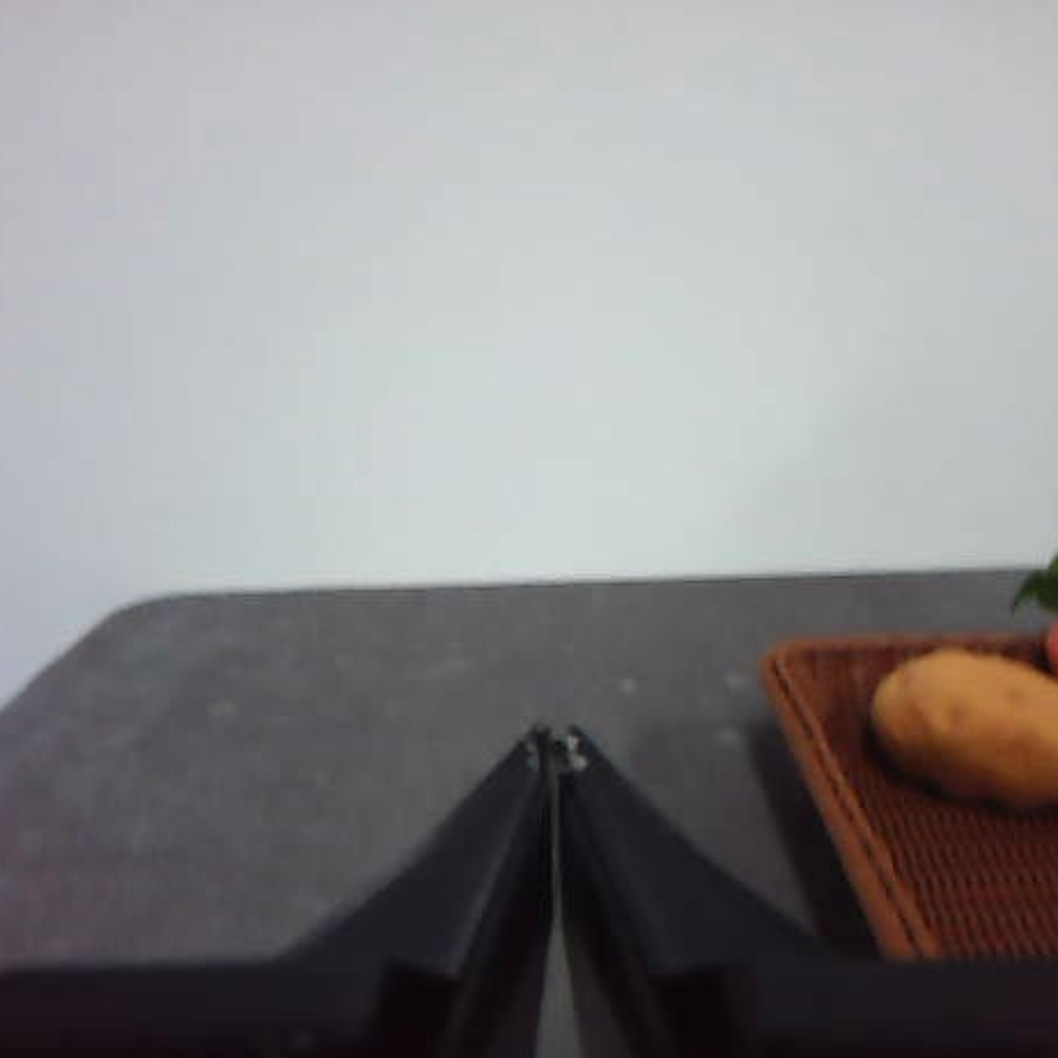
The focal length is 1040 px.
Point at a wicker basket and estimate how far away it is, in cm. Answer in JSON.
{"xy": [953, 877], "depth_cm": 41.2}
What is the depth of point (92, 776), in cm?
52.1
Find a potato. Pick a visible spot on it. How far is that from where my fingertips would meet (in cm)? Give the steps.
Where the fingertips would meet: pixel (553, 762), depth ≈ 13.3 cm
Potato: pixel (978, 724), depth ≈ 43.8 cm
Forward = object depth - fingertip depth = 43.8 - 13.3 = 30.5 cm
Right of the fingertips ≈ 17.8 cm
Down from the fingertips ≈ 4.5 cm
Distance = sqrt(forward^2 + right^2 + down^2) = sqrt(30.5^2 + 17.8^2 + 4.5^2) = 35.6 cm
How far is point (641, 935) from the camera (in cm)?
8.2
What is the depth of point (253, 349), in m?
0.73
